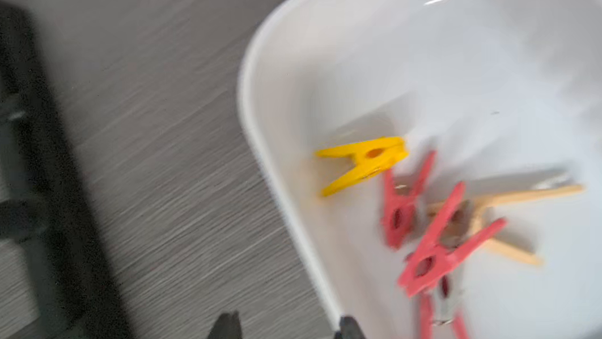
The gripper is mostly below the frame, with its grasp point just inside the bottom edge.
Q1. Is the yellow clothespin seen at [380, 153] on the left or right of the gripper as seen in the photo?
A. right
B. left
A1. A

Q2. fingers to the red clothespin seen at [399, 205] how far
A. 5.0 in
B. 7.6 in
C. 11.4 in
A2. A

Q3. Along the approach vector, what's the offset from the TCP to the yellow clothespin seen at [380, 153]?
A. 2.4 in
B. 4.7 in
C. 9.5 in
A3. B

